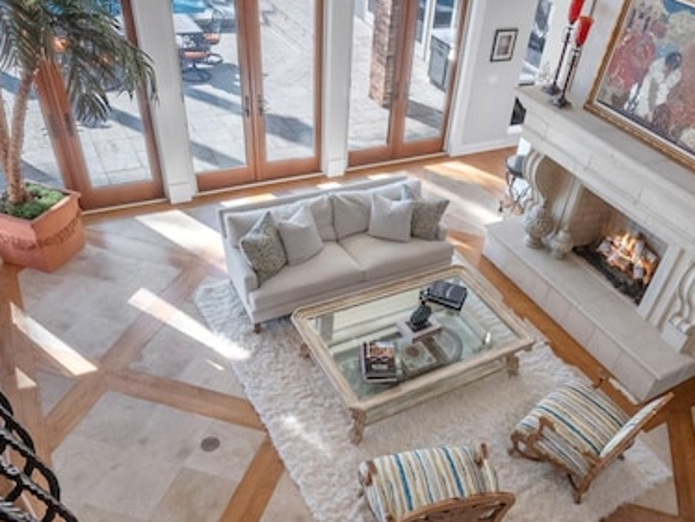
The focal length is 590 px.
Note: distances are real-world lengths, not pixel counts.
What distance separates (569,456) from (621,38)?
2.99 m

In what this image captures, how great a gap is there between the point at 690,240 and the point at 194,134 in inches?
183

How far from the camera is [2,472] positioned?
1117mm

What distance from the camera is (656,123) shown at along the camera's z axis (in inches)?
161

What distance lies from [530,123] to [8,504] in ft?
15.3

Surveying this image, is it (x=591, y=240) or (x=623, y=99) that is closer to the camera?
(x=623, y=99)

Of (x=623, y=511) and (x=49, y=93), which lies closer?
(x=623, y=511)

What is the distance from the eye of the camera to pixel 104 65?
14.5 ft

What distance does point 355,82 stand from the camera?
6688 mm

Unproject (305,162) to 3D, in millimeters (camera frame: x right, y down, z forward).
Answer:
(-424, -1061, 6710)

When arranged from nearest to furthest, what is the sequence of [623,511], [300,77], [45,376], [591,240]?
1. [623,511]
2. [45,376]
3. [591,240]
4. [300,77]

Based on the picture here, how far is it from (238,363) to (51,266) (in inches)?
74.6

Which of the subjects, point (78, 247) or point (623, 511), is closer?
point (623, 511)

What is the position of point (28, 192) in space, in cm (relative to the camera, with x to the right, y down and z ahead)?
(-249, -53, 513)

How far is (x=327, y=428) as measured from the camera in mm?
3892

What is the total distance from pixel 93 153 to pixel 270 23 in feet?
6.63

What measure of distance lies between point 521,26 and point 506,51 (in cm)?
30

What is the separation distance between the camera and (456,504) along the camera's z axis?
2671 mm

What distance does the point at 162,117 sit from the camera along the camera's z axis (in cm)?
573

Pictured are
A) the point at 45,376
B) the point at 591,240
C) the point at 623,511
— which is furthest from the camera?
the point at 591,240

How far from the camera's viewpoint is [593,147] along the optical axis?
170 inches

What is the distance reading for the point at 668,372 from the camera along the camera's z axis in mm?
4026

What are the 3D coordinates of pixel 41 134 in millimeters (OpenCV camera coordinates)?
(-2632, -1082, 5675)
